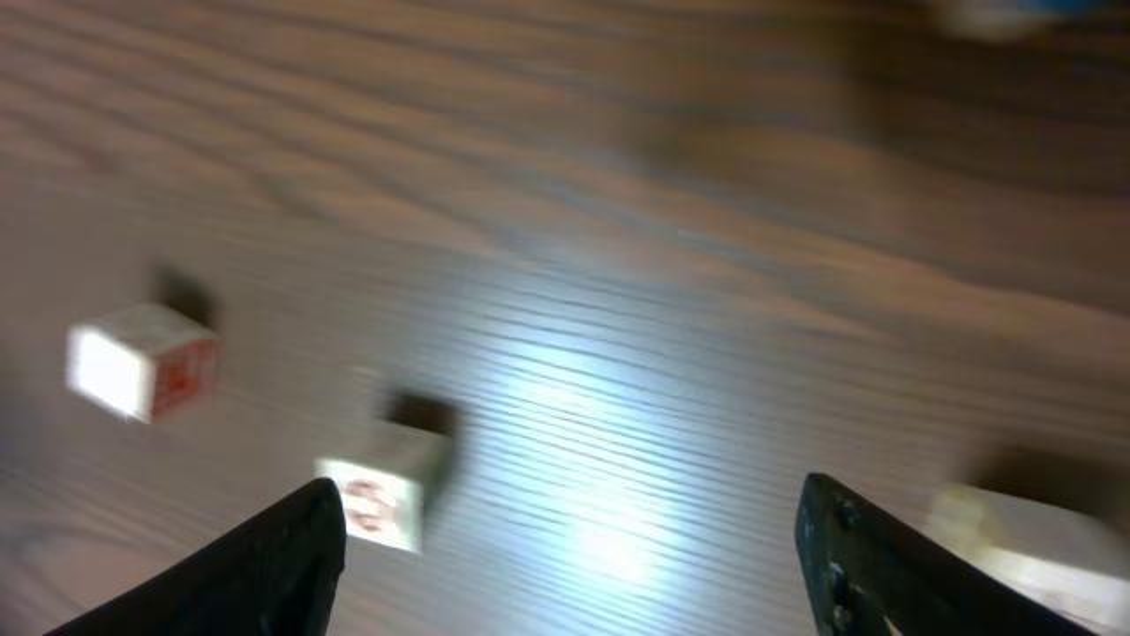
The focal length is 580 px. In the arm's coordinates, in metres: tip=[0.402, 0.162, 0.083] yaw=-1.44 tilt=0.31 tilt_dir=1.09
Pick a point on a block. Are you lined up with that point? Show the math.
Block: at (143, 354)
Going straight down, the gripper lands at: (636, 353)
Gap right in the image ≈ -0.170 m
Gap up in the image ≈ -0.006 m
Image right, in the arm's axes = (cos(yaw), sin(yaw)) = (cos(-1.44), sin(-1.44)) = (0.130, -0.991)
Image up, in the arm's axes = (-sin(yaw), cos(yaw)) = (0.991, 0.130)
Move = gap right × image right + gap up × image up = -0.170 × (0.130, -0.991) + (-0.006) × (0.991, 0.130) = (-0.028, 0.168) m
New position = tip + move = (0.402, 0.162) + (-0.028, 0.168) = (0.374, 0.330) m
Length of the move = √((-0.028)² + 0.168²) = 0.170 m
Lined up (within 0.02 m)? 0.170 ≥ 0.02, so no
